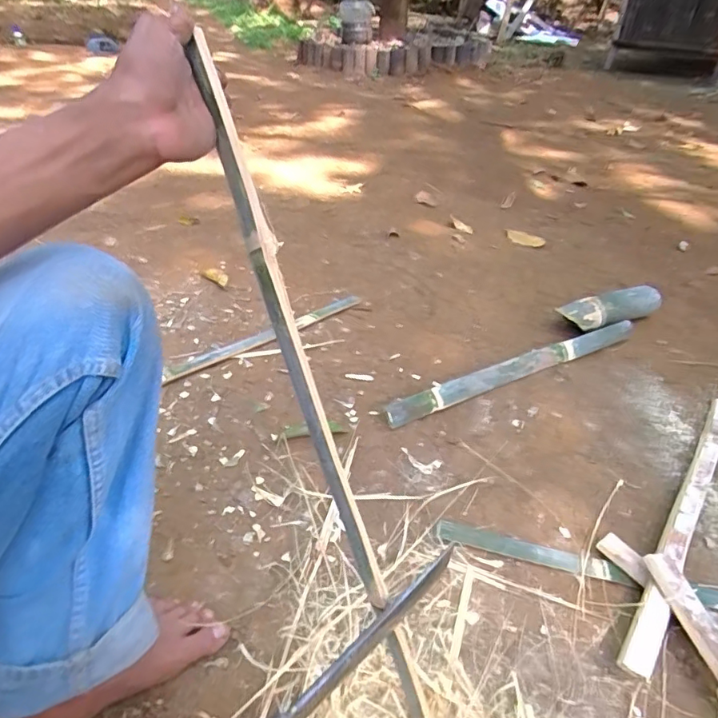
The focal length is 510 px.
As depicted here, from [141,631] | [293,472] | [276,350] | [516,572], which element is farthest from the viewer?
[276,350]

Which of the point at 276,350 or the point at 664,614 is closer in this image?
the point at 664,614

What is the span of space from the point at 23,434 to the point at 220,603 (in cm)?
36.1

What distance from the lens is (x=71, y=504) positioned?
1.347 feet

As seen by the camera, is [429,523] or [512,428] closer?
[429,523]

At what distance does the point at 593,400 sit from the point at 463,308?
1.268ft

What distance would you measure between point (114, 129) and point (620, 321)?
1.145 metres

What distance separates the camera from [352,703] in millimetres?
532

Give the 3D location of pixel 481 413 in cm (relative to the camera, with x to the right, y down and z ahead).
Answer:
(22.7, 10.1, 94.0)

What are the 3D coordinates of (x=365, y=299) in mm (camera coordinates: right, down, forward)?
(17, -146, 1245)

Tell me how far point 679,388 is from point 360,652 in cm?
92.4

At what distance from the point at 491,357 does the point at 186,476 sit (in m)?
0.636

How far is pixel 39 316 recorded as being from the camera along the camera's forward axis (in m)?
0.358

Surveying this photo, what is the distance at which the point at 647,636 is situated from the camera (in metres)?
0.586

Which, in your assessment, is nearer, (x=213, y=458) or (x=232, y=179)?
(x=232, y=179)

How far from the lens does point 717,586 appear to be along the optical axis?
0.705 meters

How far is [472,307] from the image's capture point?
49.34 inches

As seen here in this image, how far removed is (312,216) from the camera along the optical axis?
174.1 centimetres

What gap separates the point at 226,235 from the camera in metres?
1.490

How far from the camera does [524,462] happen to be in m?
0.843

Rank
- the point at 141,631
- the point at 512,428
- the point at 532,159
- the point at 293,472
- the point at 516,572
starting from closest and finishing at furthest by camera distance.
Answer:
the point at 141,631
the point at 516,572
the point at 293,472
the point at 512,428
the point at 532,159

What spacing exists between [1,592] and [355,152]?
222.2 cm

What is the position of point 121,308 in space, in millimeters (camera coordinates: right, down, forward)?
(-180, -39, 386)
